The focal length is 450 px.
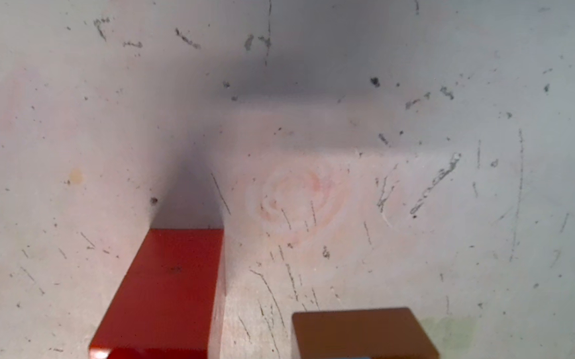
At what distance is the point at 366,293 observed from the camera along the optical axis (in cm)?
20.0

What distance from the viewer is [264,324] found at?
0.20 m

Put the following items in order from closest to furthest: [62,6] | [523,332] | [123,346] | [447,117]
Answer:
[123,346] < [62,6] < [447,117] < [523,332]

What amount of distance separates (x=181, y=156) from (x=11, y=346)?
0.12 metres

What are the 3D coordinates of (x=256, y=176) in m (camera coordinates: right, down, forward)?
(-0.014, 0.000, 0.182)

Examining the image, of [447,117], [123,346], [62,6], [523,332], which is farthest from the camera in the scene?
[523,332]

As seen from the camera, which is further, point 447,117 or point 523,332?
point 523,332

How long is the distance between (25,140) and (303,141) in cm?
11.2

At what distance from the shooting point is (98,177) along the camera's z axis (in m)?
0.18

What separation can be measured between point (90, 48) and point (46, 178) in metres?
0.05

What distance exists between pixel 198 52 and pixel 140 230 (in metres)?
0.07

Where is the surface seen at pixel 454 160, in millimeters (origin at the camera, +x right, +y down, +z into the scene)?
(63, -6, 187)

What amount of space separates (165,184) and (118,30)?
0.187 ft

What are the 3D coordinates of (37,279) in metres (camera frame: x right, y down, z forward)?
(-0.114, 0.043, 0.186)

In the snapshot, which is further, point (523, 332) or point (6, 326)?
point (523, 332)

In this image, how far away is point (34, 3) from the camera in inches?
6.25

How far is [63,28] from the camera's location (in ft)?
0.53

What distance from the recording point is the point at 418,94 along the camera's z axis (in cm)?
17.9

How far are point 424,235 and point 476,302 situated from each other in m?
0.04

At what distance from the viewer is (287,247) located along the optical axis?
0.19 meters

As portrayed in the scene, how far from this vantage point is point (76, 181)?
0.579 ft

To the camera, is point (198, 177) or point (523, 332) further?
point (523, 332)

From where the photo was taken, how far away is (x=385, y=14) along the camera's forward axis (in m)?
0.17
